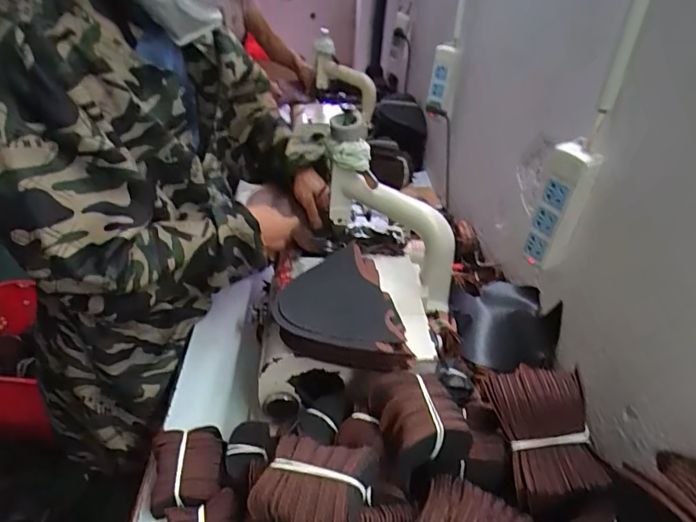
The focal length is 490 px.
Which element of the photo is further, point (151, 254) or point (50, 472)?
point (50, 472)

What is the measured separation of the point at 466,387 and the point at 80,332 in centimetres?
58.4

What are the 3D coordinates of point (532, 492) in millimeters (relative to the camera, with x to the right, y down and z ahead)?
(182, 227, 480)

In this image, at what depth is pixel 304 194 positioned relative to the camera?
825mm

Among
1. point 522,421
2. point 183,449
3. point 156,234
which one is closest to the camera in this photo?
point 522,421

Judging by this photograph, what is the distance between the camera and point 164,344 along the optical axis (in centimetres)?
80.6

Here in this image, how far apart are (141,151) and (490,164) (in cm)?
79.0

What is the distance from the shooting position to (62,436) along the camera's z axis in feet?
3.101

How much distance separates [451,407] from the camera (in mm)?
506

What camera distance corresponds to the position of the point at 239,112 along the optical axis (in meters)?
0.898

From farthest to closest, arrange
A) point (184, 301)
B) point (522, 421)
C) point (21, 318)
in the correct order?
point (21, 318), point (184, 301), point (522, 421)

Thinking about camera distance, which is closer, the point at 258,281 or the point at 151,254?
the point at 151,254

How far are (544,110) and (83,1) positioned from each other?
2.972 feet

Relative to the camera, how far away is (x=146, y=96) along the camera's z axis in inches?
24.52

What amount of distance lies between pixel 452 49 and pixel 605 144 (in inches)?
26.03

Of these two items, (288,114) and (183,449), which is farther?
(288,114)

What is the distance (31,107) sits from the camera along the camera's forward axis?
51.0 centimetres

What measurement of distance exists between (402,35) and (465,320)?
135.1 cm

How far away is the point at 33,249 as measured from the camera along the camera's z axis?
0.556 metres

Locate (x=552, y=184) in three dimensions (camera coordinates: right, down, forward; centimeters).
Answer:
(26.2, -9.7, 62.5)

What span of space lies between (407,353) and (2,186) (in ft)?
1.558

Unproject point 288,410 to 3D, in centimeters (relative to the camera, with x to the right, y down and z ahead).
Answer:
(-7.6, 19.2, 62.7)

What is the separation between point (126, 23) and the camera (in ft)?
1.814
